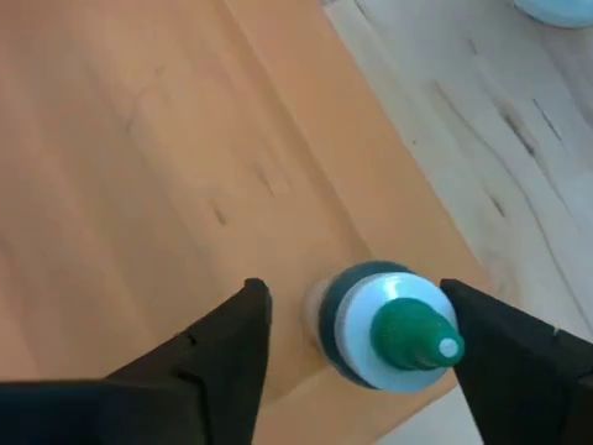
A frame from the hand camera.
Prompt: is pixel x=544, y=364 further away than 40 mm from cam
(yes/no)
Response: Yes.

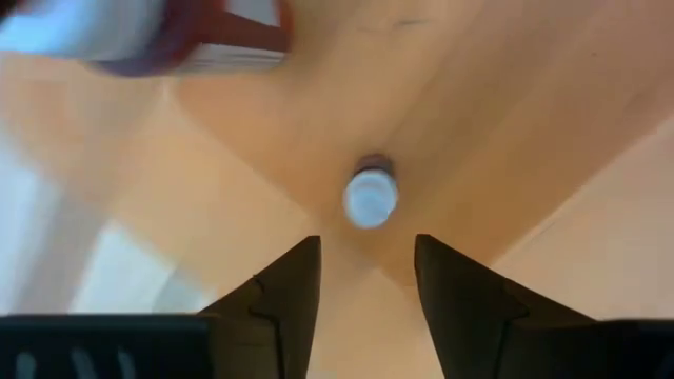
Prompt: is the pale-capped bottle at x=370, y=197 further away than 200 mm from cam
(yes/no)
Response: No.

